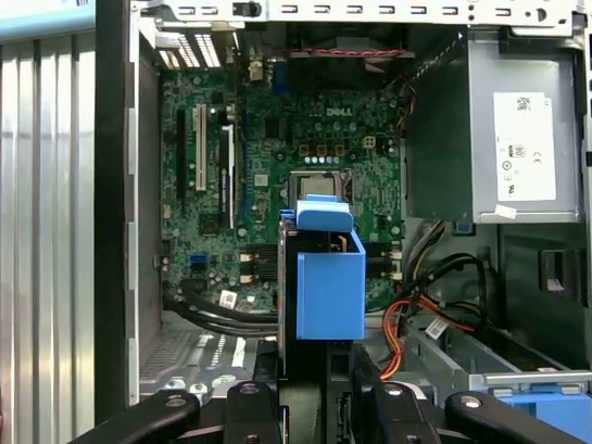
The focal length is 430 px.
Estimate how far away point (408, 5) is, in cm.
29.0
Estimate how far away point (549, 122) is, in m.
0.31
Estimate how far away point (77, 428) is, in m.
0.44
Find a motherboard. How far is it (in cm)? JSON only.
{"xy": [250, 144], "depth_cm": 43.8}
